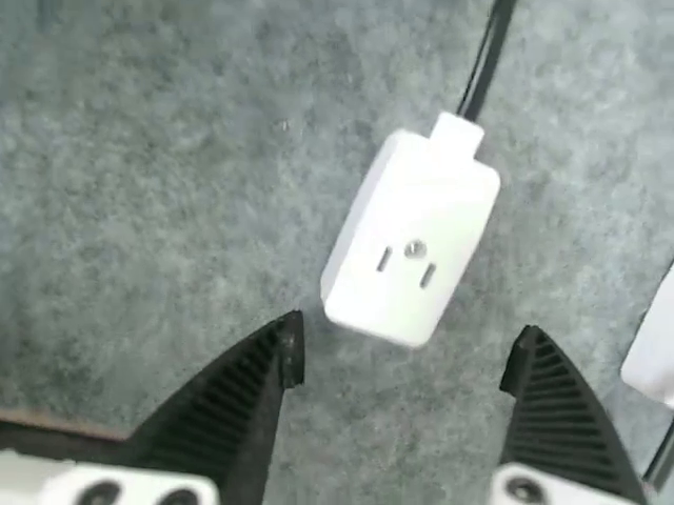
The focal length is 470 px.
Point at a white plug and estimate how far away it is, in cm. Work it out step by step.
Pixel: (411, 234)
Edges: (367, 332), (462, 119)
Apparent span = √((462 − 367)² + (332 − 119)²) = 233 px
Actual span ≈ 6.0 cm
Distance = focal length × actual span / apparent span = 470 × 6.0 / 233 = 12.1 cm
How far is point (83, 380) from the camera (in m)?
0.133
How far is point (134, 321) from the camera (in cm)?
13.1
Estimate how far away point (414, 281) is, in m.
0.122
